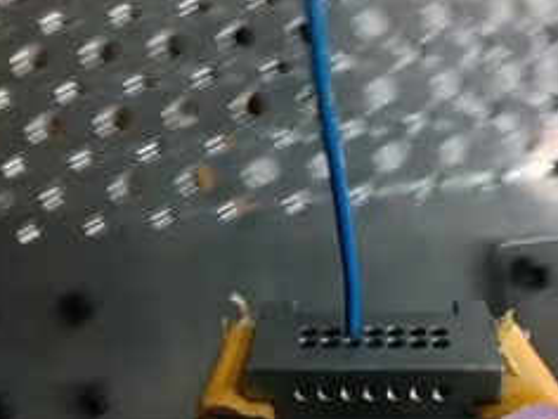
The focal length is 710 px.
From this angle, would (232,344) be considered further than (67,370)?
No

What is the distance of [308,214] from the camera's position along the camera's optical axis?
218 millimetres

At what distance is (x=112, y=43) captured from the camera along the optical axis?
217 millimetres

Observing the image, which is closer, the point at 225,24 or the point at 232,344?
the point at 232,344

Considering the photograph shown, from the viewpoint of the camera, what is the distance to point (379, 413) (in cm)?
11.3

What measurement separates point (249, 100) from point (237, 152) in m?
0.016

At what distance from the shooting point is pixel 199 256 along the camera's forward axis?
22.2 cm

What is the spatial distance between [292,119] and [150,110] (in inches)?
1.64

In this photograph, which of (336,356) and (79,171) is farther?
(79,171)

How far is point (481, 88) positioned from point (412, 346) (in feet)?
0.386

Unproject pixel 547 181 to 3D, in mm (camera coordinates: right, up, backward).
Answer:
(82, 9, -211)

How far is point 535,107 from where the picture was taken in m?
0.209

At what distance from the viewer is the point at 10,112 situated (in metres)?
0.221

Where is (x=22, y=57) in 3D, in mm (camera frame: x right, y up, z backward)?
(-73, 43, -220)

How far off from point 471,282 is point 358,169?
0.164 ft

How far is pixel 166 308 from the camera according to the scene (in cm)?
22.4

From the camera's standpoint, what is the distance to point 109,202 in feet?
0.728

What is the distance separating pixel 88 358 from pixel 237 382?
0.122m

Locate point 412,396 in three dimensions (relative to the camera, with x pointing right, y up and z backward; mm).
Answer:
(21, -30, -110)

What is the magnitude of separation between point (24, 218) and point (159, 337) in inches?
2.09

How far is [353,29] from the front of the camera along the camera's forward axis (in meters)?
0.211
